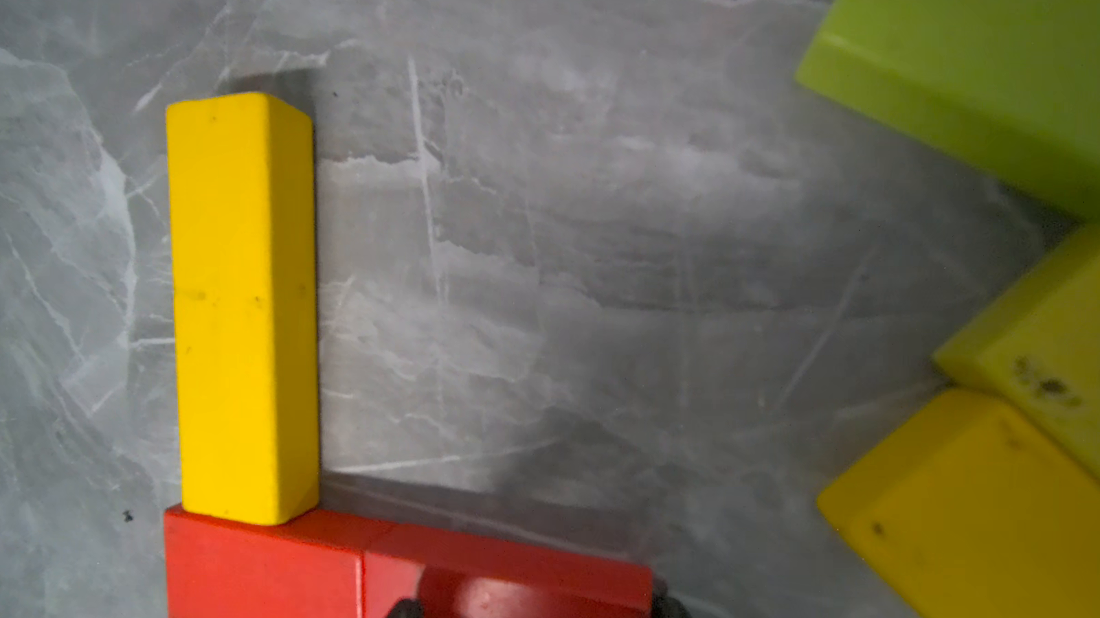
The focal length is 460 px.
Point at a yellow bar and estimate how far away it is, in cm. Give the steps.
Position in the image: (244, 308)
Opposite edges: (174, 312), (317, 307)
Span in the image = √((317 - 174)² + (312 - 307)²) = 143 px
Real span ≈ 3.3 cm
Depth = focal length · real span / span in the image = 460 · 3.3 / 143 = 10.6 cm
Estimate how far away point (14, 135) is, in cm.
14.3
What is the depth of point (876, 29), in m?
0.068
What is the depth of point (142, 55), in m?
0.126
